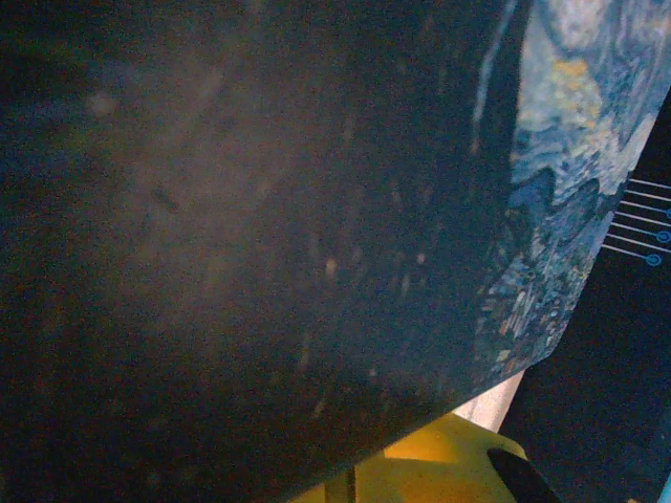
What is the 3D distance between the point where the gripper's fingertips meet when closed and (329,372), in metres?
0.046

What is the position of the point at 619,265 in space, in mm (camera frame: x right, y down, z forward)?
(435, 22, 619)

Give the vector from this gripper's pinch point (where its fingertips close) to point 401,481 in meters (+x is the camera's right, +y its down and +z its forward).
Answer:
(0.008, -0.002, -0.037)

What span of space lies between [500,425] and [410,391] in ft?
2.220

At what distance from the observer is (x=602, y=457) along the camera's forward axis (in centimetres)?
58.2

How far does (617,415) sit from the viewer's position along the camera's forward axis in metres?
0.582

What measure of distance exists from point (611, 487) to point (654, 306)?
26.4cm

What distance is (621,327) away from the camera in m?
0.601

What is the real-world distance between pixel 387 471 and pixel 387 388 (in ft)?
0.037

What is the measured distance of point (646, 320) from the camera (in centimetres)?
58.7

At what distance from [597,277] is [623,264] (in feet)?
0.130

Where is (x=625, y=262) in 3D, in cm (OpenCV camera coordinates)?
(44.1, 1.7, 61.4)

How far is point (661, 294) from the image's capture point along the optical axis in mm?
583

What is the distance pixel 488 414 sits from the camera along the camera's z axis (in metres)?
0.515

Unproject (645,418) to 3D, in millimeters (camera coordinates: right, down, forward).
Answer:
(434, 235, 565)

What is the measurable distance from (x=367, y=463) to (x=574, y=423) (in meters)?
0.694

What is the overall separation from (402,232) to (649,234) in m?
0.722

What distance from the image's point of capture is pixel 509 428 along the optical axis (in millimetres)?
654

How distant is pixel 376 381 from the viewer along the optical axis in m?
0.056

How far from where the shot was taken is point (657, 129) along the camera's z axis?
62.6 centimetres
